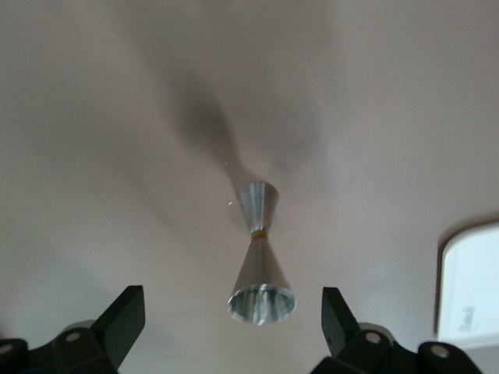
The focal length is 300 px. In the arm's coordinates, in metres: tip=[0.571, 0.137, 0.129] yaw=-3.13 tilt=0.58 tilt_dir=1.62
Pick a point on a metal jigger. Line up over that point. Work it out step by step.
Metal jigger: at (262, 299)
Spot straight below the gripper: (235, 164)
Gap right in the image ≈ 0.018 m
Gap up in the image ≈ -0.050 m
Image right, in the arm's axes = (cos(yaw), sin(yaw)) = (cos(-3.13), sin(-3.13)) = (-1.000, -0.012)
Image up, in the arm's axes = (-sin(yaw), cos(yaw)) = (0.012, -1.000)
Move = gap right × image right + gap up × image up = 0.018 × (-1.000, -0.012) + (-0.050) × (0.012, -1.000) = (-0.019, 0.050) m
Goal = tip + move = (0.571, 0.137) + (-0.019, 0.050) = (0.552, 0.187) m
Distance to move = √((-0.019)² + 0.050²) = 0.053 m
Already lined up (within 0.02 m)? 0.053 ≥ 0.02, so no
